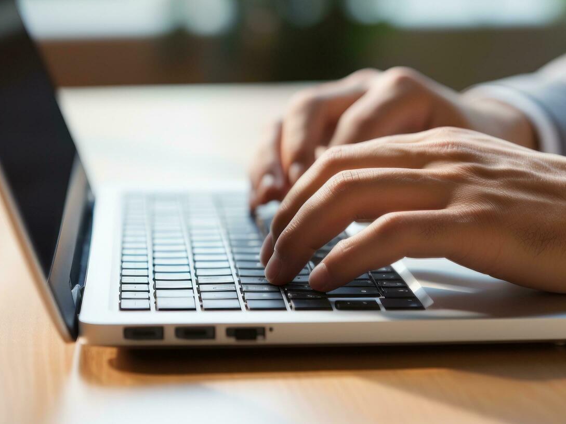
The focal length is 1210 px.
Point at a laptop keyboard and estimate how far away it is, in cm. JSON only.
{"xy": [225, 263], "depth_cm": 52.2}
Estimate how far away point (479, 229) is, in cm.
47.9
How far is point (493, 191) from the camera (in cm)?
50.0
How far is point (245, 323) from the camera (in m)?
0.440
